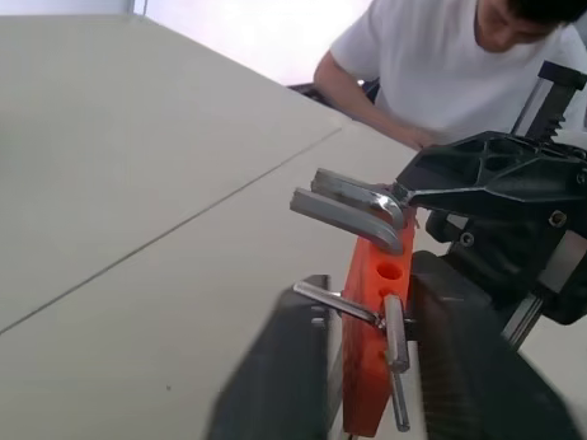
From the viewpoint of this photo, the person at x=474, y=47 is 34 inches away.
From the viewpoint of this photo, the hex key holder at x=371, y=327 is 4 inches away.
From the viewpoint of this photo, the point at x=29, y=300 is 11 inches away.
